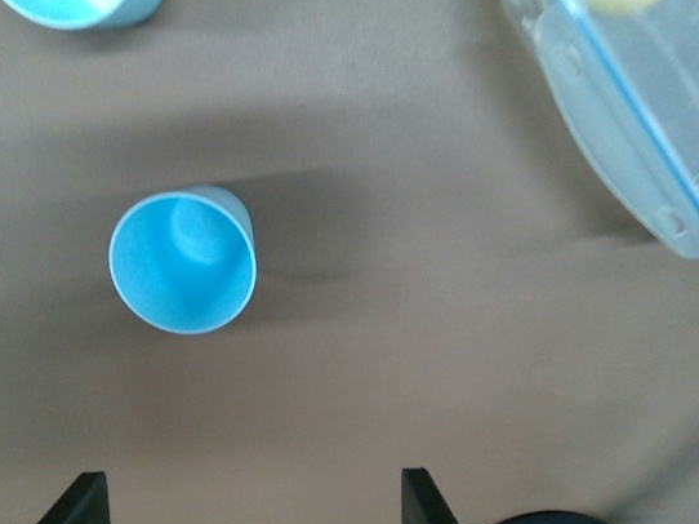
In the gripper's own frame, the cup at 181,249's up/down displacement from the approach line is 0.069 m up.
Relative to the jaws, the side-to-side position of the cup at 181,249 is 0.062 m left.
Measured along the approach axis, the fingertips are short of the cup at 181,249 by 0.191 m.
